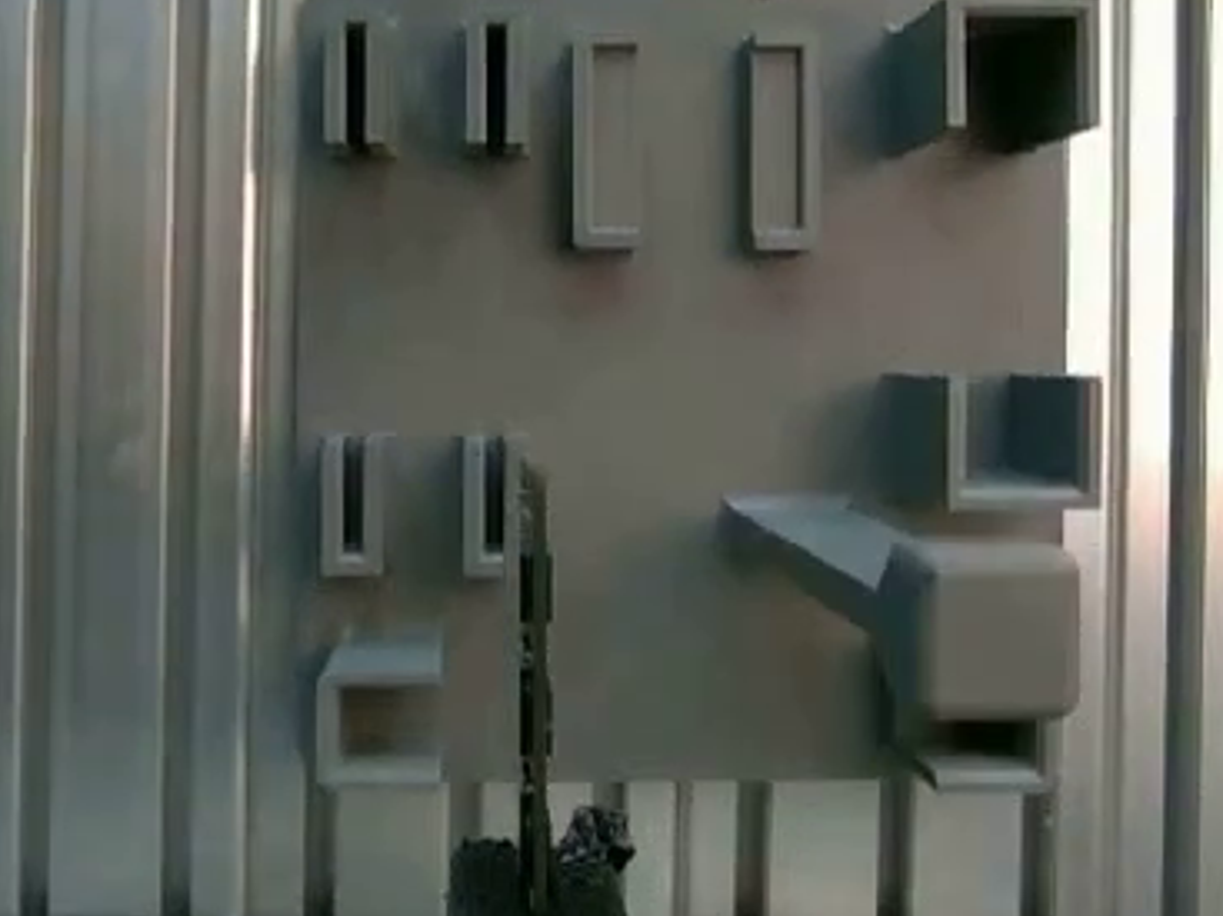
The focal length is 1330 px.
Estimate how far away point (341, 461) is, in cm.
33.6
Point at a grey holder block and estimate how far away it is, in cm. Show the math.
Position in the image: (1008, 428)
Opposite edges: (884, 443), (1098, 443)
Size in pixels = 1098 - 884 = 214 px
Actual size: about 5.2 cm
Depth = focal length * actual size / size in pixels = 1330 * 5.2 / 214 = 32.3 cm
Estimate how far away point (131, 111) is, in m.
0.364
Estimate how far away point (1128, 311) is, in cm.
36.2
